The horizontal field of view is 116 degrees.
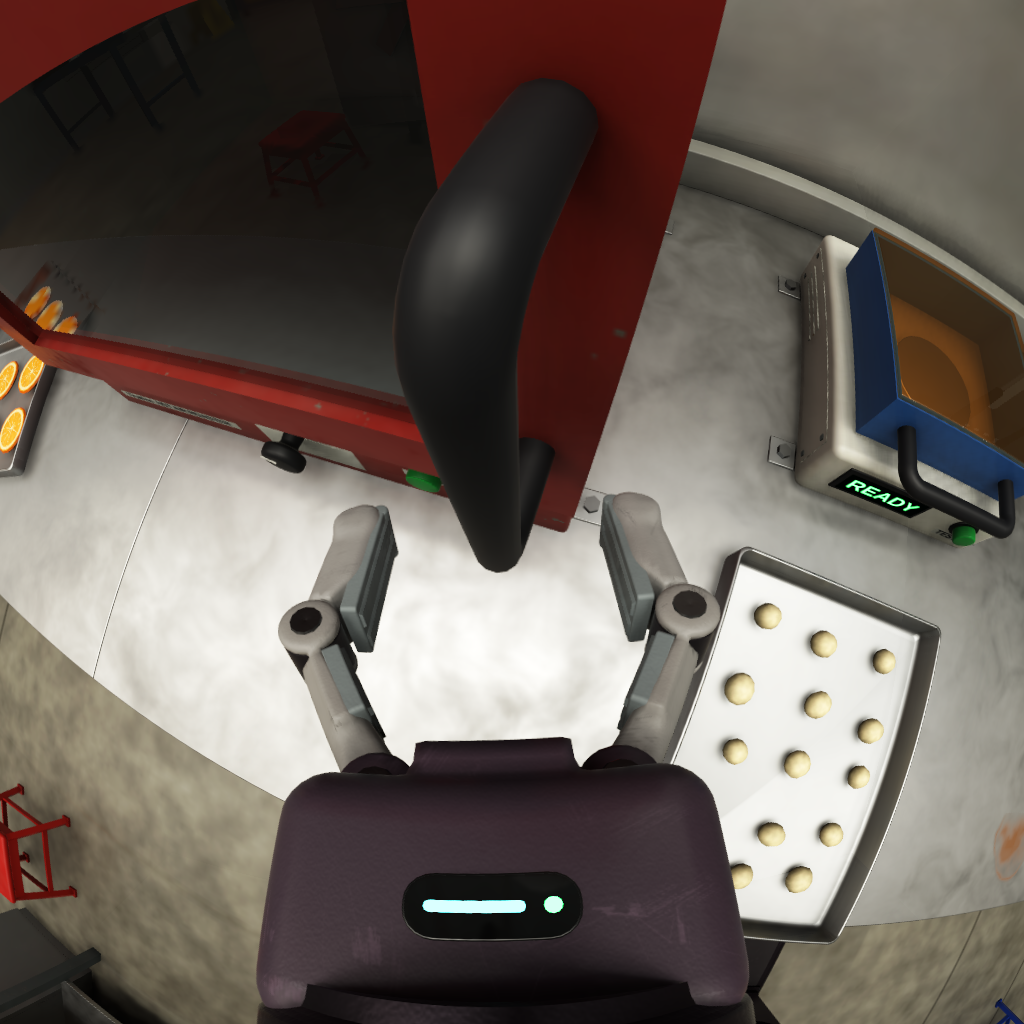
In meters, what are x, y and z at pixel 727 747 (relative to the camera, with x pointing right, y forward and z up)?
(0.143, 0.288, -0.156)

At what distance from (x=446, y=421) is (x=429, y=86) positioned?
5.3cm

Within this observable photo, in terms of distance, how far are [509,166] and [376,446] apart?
192mm

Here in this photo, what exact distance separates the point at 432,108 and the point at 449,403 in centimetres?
5.1

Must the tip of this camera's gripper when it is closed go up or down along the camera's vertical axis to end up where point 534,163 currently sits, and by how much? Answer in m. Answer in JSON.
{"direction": "up", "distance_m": 0.044}

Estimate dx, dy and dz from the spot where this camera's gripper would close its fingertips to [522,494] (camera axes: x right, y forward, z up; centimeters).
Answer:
(0.7, 4.0, 1.2)

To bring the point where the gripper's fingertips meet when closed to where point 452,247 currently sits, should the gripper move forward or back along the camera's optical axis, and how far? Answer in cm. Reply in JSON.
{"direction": "back", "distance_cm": 7.7}

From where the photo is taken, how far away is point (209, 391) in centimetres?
22.2

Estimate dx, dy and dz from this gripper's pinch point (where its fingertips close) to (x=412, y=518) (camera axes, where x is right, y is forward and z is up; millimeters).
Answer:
(-67, 232, 2)

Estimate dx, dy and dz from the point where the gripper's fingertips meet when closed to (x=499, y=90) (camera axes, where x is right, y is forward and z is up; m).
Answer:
(0.002, -0.066, 0.066)

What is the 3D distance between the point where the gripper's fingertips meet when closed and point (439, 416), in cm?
6.8

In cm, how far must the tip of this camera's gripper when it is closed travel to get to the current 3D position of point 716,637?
23.0

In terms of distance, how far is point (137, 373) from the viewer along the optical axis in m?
0.230

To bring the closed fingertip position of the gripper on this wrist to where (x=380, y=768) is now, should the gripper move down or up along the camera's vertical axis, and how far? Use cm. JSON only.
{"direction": "down", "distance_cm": 3.1}

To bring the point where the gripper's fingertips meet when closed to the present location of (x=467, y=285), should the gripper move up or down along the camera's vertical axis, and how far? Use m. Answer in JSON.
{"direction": "up", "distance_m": 0.028}

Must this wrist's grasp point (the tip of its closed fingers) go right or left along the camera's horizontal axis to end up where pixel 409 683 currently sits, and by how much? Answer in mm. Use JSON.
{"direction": "left", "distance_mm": 65}

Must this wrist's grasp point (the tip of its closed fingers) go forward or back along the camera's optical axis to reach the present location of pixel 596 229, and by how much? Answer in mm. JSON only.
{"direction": "back", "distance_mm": 44}

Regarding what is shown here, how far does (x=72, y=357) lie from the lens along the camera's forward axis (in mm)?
239

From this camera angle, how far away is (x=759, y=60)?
0.313 metres

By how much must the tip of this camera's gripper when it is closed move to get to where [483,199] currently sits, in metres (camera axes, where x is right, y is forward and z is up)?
(0.001, -0.078, 0.037)
